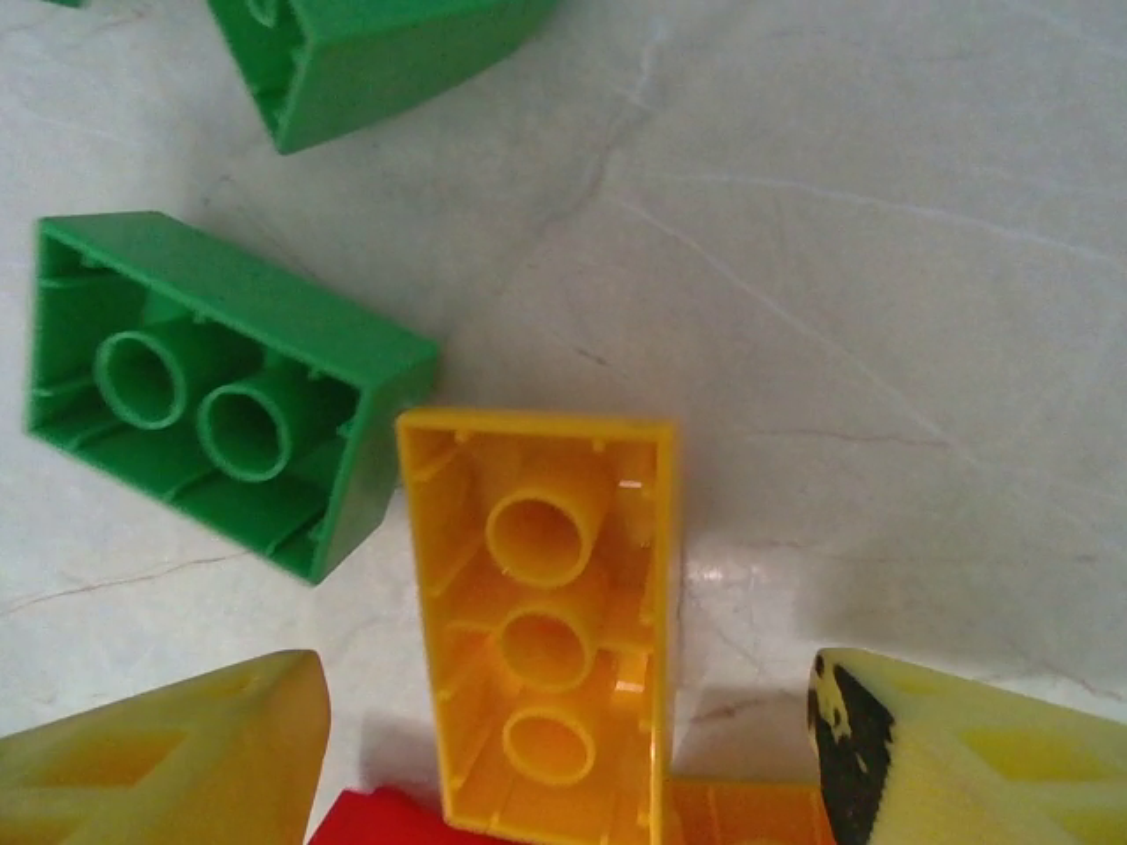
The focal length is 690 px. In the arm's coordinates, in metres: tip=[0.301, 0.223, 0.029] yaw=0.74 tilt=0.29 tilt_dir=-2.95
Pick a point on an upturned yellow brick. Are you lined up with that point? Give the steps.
Upturned yellow brick: pixel (546, 617)
Where the gripper would land: (566, 686)
Error right in the image ~ -0.003 m
Error up in the image ~ 0.009 m
Image right, in the arm's axes = (cos(yaw), sin(yaw)) = (cos(0.74), sin(0.74)) = (0.738, 0.674)
Image up, in the arm's axes = (-sin(yaw), cos(yaw)) = (-0.674, 0.738)
Move = error right * image right + error up * image up = -0.003 * (0.738, 0.674) + 0.009 * (-0.674, 0.738) = (-0.008, 0.005) m
Target = tip + move = (0.301, 0.223) + (-0.008, 0.005) = (0.293, 0.228) m
Distance to move = sqrt((-0.008)**2 + 0.005**2) = 0.009 m
Lined up (within 0.02 m)? 0.009 < 0.02, so yes
